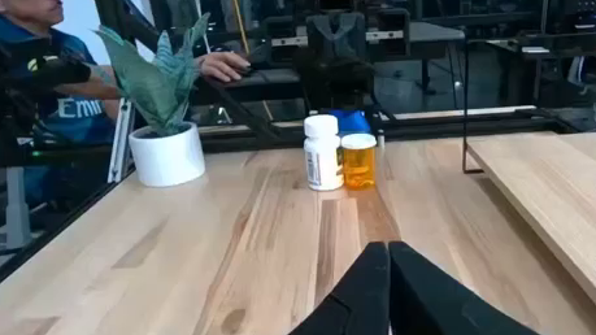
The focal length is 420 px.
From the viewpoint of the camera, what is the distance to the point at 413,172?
596mm

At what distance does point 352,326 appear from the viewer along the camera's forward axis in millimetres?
61

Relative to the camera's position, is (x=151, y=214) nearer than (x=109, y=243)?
No

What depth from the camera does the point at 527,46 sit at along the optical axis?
7.451 feet

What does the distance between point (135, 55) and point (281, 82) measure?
54.4cm

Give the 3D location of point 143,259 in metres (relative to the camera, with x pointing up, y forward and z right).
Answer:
(-0.097, 0.464, -0.161)

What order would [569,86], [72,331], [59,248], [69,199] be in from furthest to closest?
1. [569,86]
2. [69,199]
3. [59,248]
4. [72,331]

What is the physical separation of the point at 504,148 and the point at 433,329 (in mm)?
521

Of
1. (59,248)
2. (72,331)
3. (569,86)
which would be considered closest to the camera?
(72,331)

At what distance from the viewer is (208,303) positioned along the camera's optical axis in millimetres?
378

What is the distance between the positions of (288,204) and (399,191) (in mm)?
145

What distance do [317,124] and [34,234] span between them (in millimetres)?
370

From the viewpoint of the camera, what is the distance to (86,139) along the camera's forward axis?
0.858 meters

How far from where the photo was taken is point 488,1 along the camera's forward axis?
328.9 cm

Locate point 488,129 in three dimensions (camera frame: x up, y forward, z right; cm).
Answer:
(6.9, 71.4, 33.9)

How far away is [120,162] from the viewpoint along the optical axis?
0.703 m

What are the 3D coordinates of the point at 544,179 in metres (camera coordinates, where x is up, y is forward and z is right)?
(-0.013, 0.421, 0.264)

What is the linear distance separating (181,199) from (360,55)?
30.9 cm

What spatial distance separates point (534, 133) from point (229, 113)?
0.539m

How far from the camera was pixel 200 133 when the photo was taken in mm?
829

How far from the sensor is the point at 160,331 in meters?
0.355

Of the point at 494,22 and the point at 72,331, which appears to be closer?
the point at 72,331

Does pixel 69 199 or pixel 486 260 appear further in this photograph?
pixel 69 199
